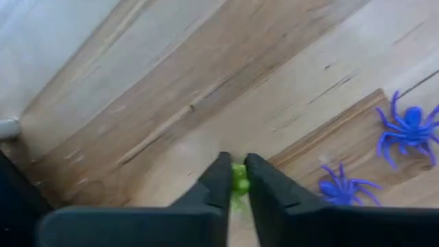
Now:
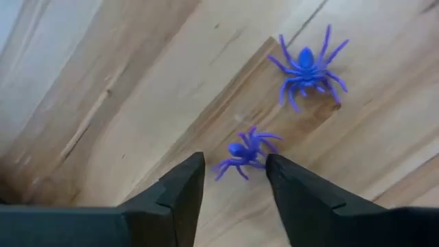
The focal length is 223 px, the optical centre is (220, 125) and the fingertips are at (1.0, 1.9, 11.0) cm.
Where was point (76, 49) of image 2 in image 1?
[168, 57]
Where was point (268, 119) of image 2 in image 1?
[355, 166]
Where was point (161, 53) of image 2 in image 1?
[261, 80]
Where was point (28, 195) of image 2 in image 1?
[70, 194]
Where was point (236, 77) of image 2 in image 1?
[333, 120]
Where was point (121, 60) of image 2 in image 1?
[215, 78]
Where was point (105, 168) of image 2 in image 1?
[166, 182]
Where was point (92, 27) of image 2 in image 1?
[193, 38]
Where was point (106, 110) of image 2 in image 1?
[184, 125]
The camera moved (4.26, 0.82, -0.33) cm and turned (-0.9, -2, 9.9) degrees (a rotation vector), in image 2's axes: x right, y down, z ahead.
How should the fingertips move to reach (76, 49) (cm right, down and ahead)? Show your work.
Same point in image 1: (168, 57)
Lens distortion: small
Without the rotation = (168, 57) rotated by (0.9, 2, -9.9) degrees = (165, 63)
Disparity in x = 165 − 76 = 89 px
Pixels from centre = 165 − 220 = -55 px
Depth = (focal length × move right − pixels from centre × move ahead) / disparity = (223 × 4.26 − (-55) × (-0.33)) / 89 = (949.98 − 18.15) / 89 = 931.83 / 89 = 10.5 cm
Right of the camera = (x − centre x) × depth / focal length = (76 − 220) × 10.5 / 223 = -6.8 cm
Down from the camera = (y − centre y) × depth / focal length = (49 − 125) × 10.5 / 223 = -3.6 cm
From the fingertips = (right, down, depth) − fingertips = (-6.8, -3.6, 10.5) − (1.0, 1.9, 11.0) = (-7.8, -5.5, -0.5) cm
Between the fingers? no
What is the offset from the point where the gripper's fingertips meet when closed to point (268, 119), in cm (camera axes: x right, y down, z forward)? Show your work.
Same point in image 1: (355, 166)
Lens distortion: small
Without the rotation = (355, 166) rotated by (0.9, 2, -9.9) degrees = (370, 138)
Disparity in x = 370 − 268 = 102 px
Pixels from centre = 370 − 220 = 150 px
Depth = (focal length × move right − pixels from centre × move ahead) / disparity = (223 × 4.26 − 150 × (-0.33)) / 102 = (949.98 − (-49.5)) / 102 = 999.48 / 102 = 9.8 cm
Right of the camera = (x − centre x) × depth / focal length = (268 − 220) × 9.8 / 223 = 2.1 cm
Down from the camera = (y − centre y) × depth / focal length = (119 − 125) × 9.8 / 223 = -0.3 cm
From the fingertips = (right, down, depth) − fingertips = (2.1, -0.3, 9.8) − (1.0, 1.9, 11.0) = (1.1, -2.2, -1.2) cm
Between the fingers? no
